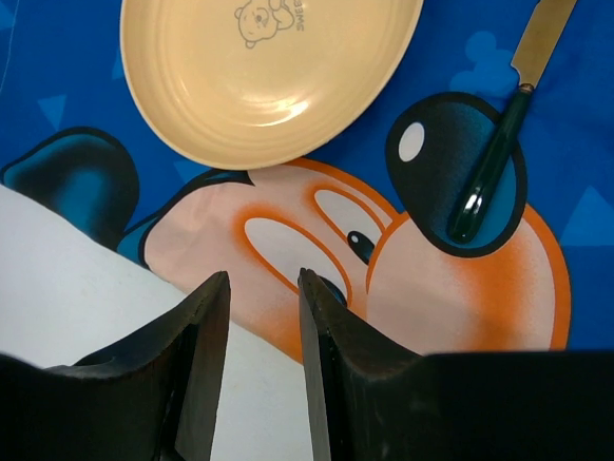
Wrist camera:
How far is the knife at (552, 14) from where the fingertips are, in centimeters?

19.1

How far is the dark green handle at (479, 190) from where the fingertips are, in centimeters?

13.3

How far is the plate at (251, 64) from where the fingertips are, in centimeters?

16.7

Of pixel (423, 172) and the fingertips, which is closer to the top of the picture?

pixel (423, 172)

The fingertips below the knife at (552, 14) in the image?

yes

